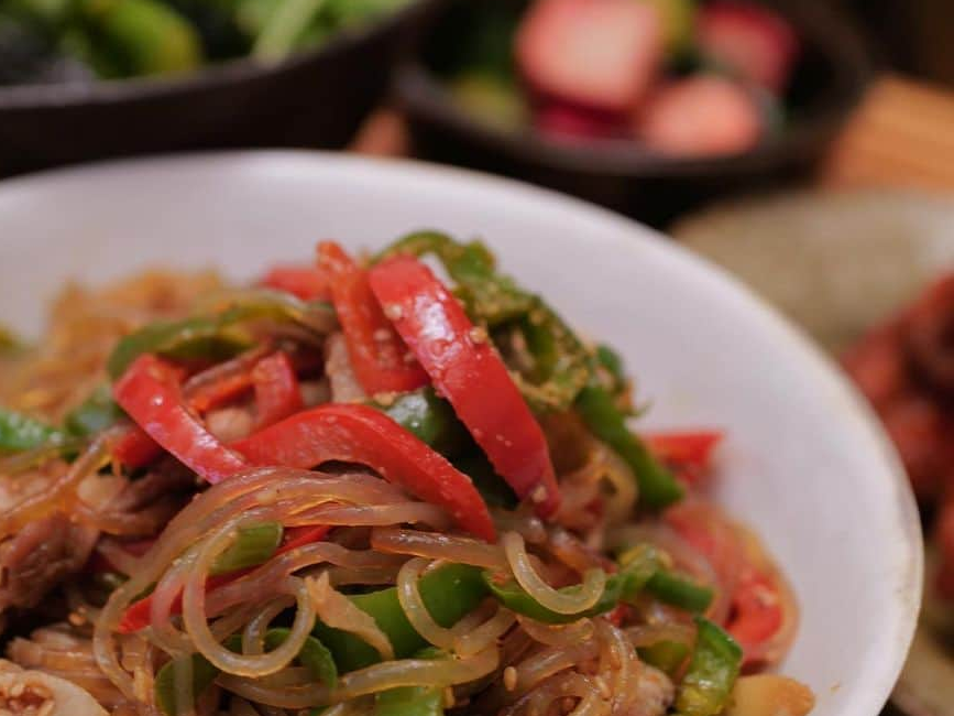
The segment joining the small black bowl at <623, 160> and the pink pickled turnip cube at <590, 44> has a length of 7.4cm.
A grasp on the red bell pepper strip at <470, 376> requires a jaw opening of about 1.1cm.
